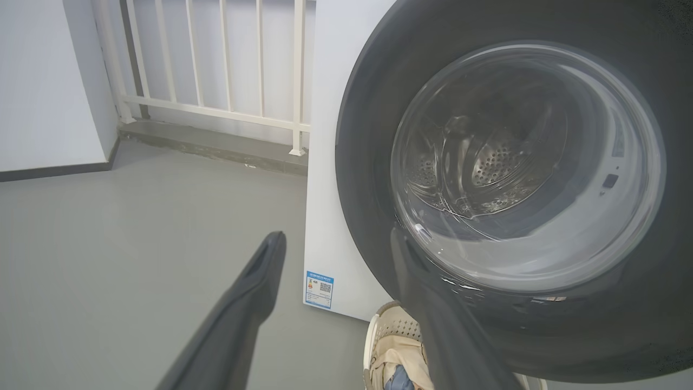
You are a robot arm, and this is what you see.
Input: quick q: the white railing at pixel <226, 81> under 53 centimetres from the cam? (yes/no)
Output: no
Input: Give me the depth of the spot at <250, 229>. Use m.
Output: 0.92 metres, roughly.
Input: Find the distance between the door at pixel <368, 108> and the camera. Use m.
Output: Looks like 0.39 metres.
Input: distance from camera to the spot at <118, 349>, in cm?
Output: Its depth is about 52 centimetres.
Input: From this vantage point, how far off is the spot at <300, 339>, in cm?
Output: It's roughly 59 centimetres from the lens.
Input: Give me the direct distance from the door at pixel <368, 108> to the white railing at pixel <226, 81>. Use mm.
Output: ~1095 millimetres
